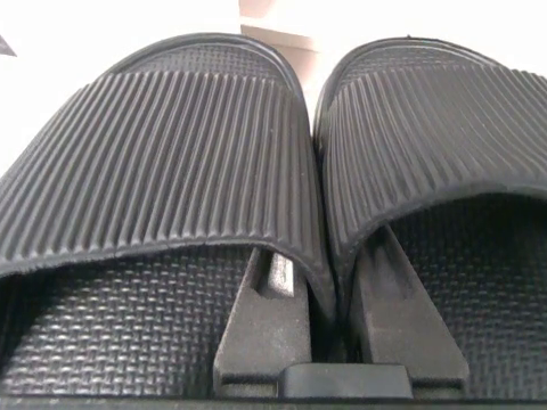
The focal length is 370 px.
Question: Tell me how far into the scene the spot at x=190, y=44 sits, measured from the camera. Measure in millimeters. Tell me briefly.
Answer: In this image, the depth of the spot at x=190, y=44 is roughly 149 mm.

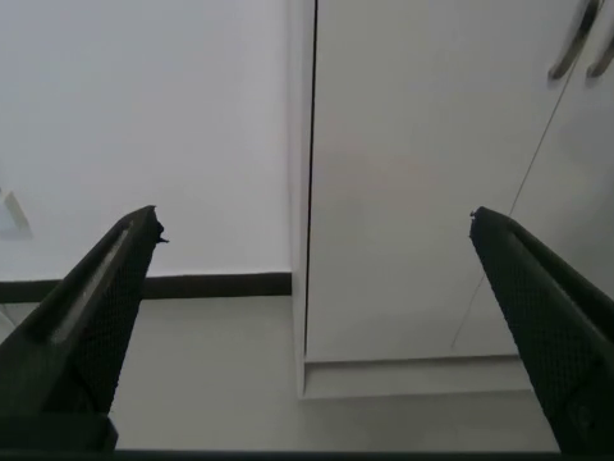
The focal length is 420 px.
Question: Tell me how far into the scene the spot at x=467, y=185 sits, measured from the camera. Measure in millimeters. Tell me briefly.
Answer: In this image, the depth of the spot at x=467, y=185 is roughly 520 mm.

